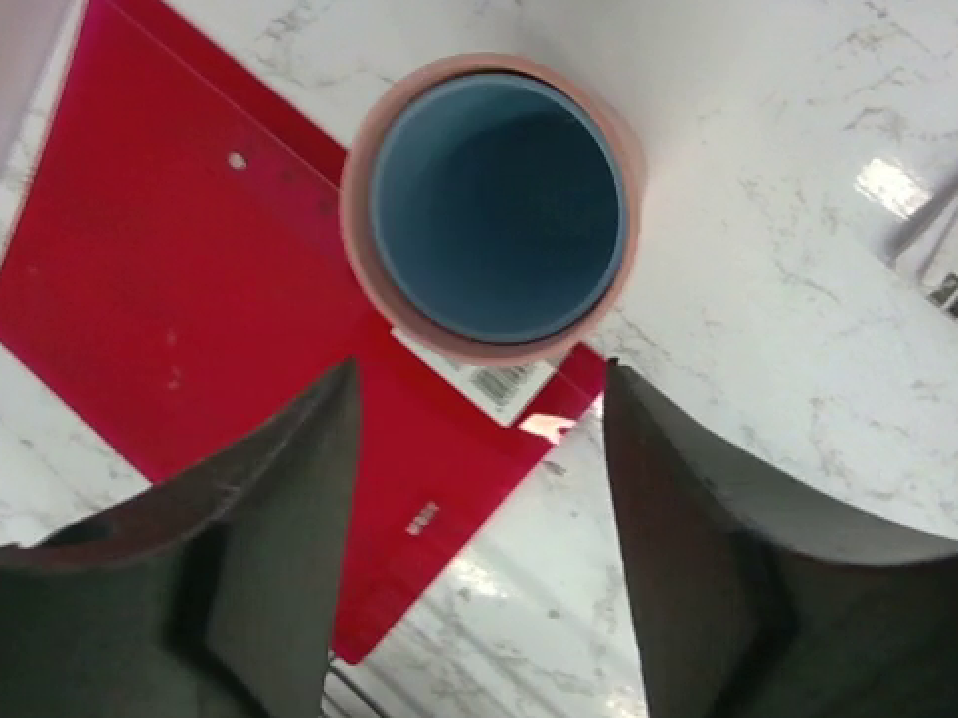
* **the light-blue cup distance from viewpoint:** 12.5 inches.
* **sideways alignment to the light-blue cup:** Right 0.2 inches.
